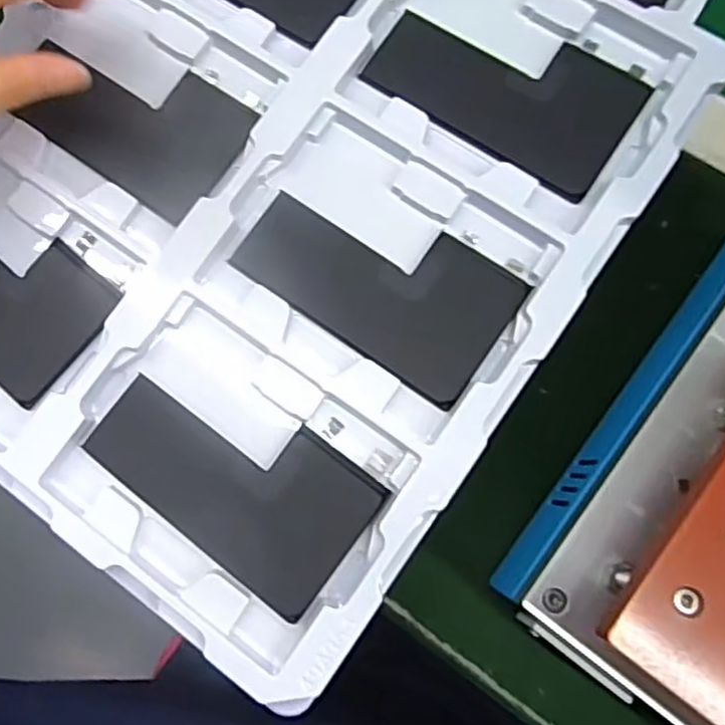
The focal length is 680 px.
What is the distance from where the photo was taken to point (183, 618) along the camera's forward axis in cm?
25.4

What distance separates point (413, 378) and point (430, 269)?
4.6 cm

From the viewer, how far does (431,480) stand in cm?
26.7

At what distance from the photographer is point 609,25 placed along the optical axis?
308mm

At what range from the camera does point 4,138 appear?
0.896ft

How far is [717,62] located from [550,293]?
0.121 meters

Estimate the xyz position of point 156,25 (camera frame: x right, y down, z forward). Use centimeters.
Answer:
(-9.4, -15.4, 28.9)

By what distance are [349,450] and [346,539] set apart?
3.4 centimetres

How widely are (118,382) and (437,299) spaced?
0.445 ft

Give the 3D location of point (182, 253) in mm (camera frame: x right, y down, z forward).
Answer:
(-75, -45, 270)

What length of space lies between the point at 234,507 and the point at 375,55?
0.203 m

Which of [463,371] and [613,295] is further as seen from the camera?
[613,295]

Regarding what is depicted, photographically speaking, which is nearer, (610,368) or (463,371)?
(463,371)

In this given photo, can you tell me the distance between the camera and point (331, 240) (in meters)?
0.287

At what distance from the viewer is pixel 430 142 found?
11.49 inches

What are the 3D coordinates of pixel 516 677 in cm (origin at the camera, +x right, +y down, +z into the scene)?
(7.1, 15.2, 36.3)

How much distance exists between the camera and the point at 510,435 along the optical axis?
38.2cm

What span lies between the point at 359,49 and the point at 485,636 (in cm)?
28.6

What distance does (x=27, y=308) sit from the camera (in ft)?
0.881

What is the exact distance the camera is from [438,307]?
0.936ft

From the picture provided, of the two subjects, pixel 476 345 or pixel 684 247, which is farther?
pixel 684 247
